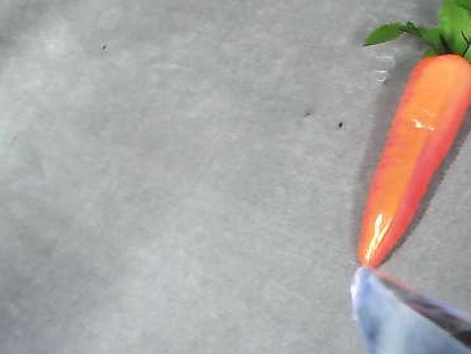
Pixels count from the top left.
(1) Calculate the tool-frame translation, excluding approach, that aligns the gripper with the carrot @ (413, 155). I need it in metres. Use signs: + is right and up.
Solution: [0.150, -0.042]
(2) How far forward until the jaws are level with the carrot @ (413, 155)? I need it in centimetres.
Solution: 20.7
